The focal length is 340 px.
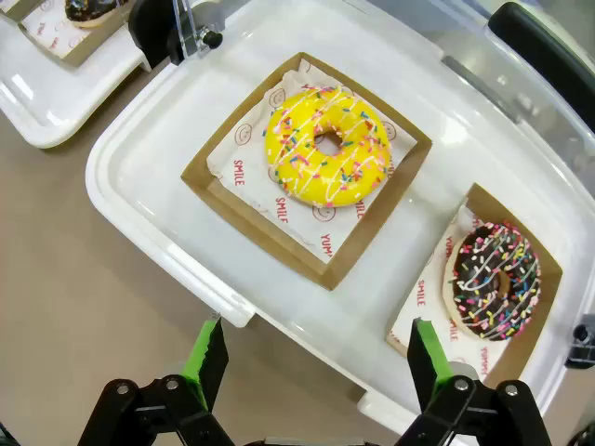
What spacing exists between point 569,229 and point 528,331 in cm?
13.3

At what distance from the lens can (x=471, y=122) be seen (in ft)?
0.930

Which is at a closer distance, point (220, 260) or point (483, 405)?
point (483, 405)

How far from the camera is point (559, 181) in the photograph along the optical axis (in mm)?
282

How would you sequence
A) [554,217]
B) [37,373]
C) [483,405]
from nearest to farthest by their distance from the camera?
[483,405] < [37,373] < [554,217]

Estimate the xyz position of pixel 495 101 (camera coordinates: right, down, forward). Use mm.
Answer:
(196, -128, 279)

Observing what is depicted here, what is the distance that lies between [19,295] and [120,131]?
0.565 feet

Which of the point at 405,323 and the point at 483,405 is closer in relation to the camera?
the point at 483,405

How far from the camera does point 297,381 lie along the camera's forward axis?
0.237 meters

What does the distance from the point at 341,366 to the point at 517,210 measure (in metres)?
0.215

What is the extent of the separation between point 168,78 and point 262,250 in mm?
158

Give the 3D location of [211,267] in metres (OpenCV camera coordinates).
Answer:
(-0.062, 0.026, 0.236)

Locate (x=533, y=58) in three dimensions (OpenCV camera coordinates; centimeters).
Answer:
(7.3, -5.3, 7.7)

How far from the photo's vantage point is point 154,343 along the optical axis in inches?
9.09

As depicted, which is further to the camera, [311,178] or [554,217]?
[554,217]

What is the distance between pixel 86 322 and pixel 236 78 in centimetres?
23.7

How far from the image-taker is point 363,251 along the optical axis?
0.758ft

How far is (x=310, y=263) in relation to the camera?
24.3 centimetres

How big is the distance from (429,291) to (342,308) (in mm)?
70

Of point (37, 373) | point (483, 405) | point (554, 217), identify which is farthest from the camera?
point (554, 217)

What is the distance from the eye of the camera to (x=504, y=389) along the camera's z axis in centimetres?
8.7

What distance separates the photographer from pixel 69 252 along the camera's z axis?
23.4cm

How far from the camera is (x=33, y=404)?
20.7 cm
